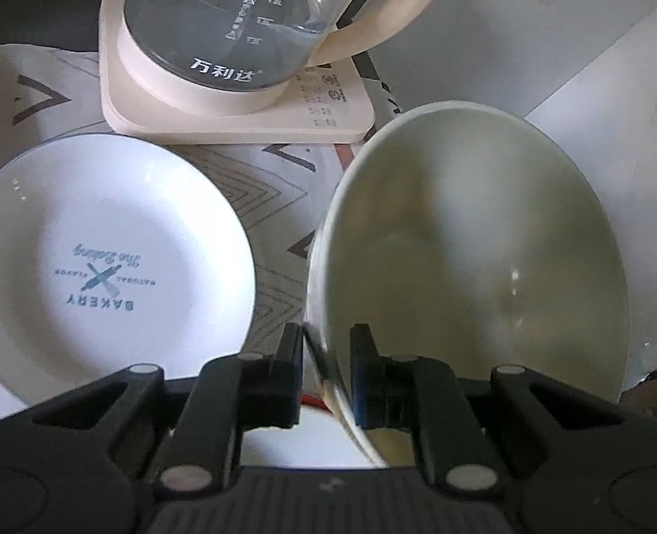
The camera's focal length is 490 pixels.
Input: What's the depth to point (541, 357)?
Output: The depth is 208 mm.
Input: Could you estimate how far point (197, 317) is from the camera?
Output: About 286 mm.
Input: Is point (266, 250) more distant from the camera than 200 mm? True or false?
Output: True.
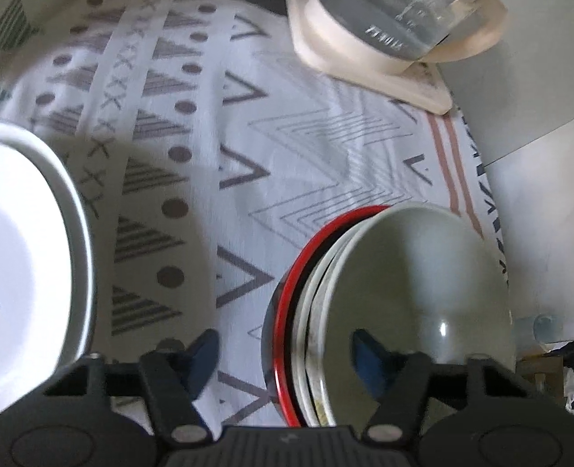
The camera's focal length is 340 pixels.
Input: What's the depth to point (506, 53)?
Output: The depth is 474 mm.
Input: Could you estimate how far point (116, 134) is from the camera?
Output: About 220 mm.
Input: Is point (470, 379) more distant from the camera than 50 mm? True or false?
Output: True.
